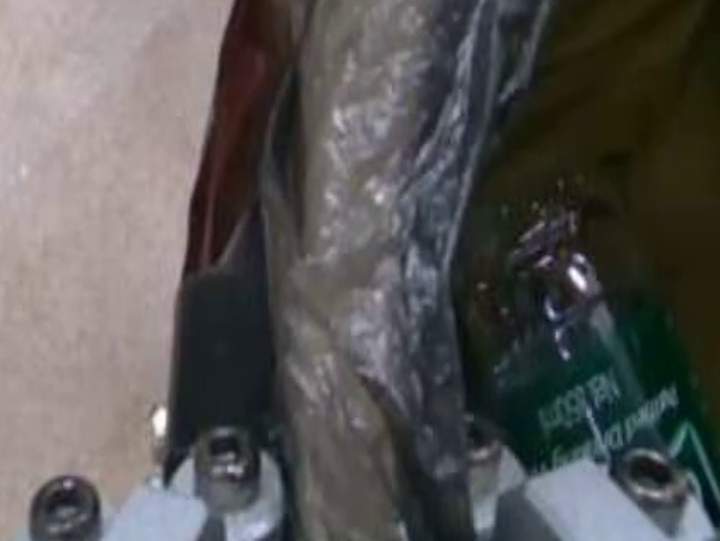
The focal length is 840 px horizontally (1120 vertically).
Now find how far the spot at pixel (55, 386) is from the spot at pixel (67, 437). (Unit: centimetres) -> ~2.9 cm
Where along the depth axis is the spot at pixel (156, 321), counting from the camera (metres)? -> ~0.535 m
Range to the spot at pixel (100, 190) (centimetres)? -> ~57.5 cm
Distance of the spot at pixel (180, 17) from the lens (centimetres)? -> ~66.0 cm
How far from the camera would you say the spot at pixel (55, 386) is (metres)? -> ~0.507 m
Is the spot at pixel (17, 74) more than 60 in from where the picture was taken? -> No
